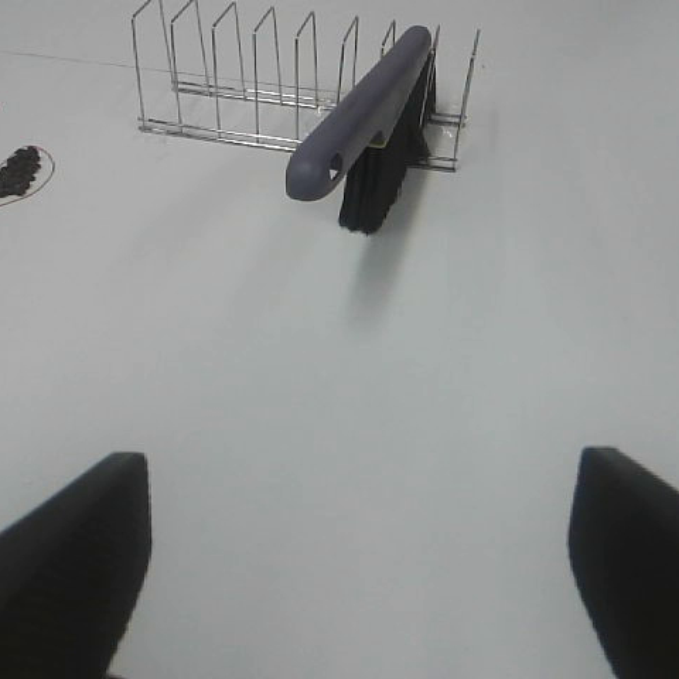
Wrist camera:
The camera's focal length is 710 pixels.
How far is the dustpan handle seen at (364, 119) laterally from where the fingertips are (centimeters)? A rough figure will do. right by 1 cm
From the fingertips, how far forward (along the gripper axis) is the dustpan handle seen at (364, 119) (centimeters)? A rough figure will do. 37 cm
